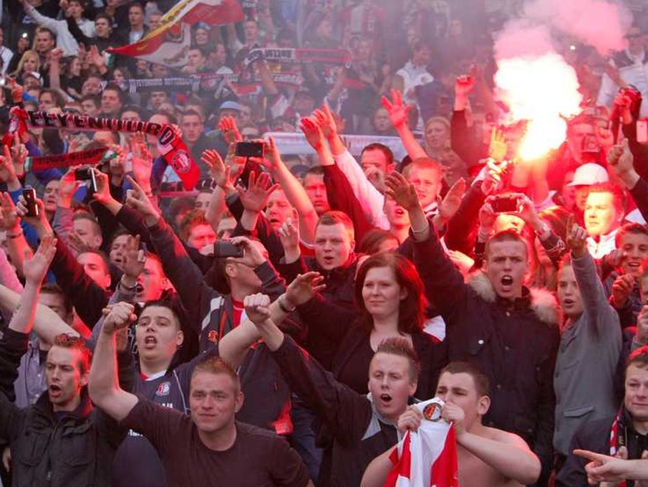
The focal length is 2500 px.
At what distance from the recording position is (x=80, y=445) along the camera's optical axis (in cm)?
1027

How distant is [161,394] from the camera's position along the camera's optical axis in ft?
35.5

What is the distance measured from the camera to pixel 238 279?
11.1 metres

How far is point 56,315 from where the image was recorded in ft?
38.3

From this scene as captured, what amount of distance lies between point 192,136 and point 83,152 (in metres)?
3.67

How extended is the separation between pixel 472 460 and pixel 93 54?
14092 millimetres

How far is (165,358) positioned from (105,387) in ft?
4.89

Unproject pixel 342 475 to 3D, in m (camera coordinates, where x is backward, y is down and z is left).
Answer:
(-9.80, 0.91, -0.07)

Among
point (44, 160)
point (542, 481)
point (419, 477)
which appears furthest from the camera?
point (44, 160)

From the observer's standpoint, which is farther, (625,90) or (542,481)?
(625,90)

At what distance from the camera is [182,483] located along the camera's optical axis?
950cm

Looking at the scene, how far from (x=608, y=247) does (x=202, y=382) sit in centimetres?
369

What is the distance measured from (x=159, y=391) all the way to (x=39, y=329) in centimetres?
80

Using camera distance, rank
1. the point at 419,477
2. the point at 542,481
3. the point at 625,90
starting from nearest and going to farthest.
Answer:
the point at 419,477, the point at 542,481, the point at 625,90

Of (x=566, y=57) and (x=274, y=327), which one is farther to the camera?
(x=566, y=57)

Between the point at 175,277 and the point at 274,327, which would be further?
the point at 175,277

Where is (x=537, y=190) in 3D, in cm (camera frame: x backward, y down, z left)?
(-1401, -30, -120)

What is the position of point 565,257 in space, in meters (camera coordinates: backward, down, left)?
(-11.35, 0.06, -1.10)

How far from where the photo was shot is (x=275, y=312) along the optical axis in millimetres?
9897

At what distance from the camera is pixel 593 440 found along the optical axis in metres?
9.56

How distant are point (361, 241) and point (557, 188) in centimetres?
282

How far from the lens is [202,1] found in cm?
2274

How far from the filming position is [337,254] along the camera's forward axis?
38.3 feet
